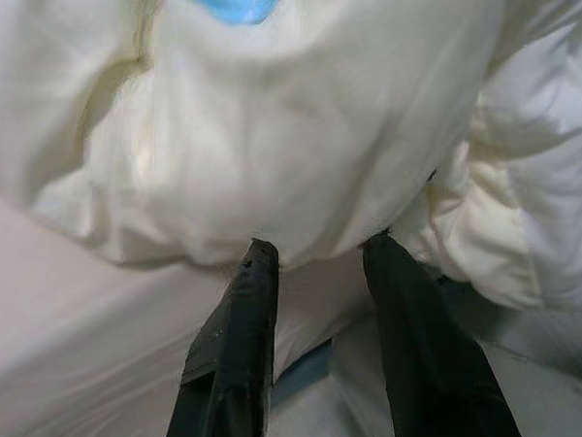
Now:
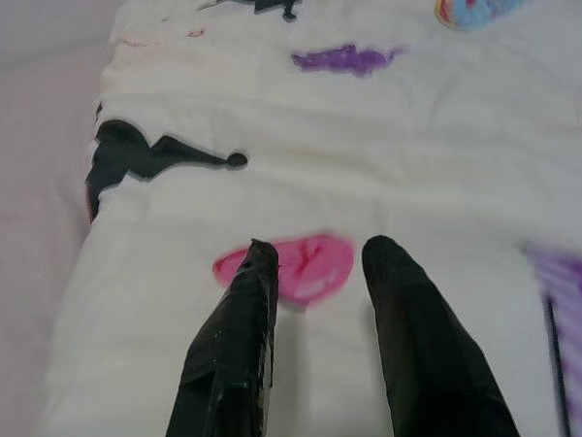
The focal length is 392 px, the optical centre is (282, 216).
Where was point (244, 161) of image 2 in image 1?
out of view
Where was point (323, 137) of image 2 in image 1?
out of view
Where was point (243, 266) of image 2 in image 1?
on the gripper
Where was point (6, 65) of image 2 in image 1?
out of view
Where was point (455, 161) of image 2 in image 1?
out of view
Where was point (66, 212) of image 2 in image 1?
out of view
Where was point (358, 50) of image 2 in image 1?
out of view
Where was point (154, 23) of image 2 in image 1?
out of view
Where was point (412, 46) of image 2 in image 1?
out of view
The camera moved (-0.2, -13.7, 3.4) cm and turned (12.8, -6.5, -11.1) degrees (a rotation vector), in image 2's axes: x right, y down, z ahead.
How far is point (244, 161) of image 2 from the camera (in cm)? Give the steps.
Match in image 1: out of view, so can't triangulate
Estimated depth ≈ 26.4 cm
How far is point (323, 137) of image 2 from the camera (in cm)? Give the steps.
Match in image 1: out of view, so can't triangulate
Estimated depth ≈ 26.5 cm
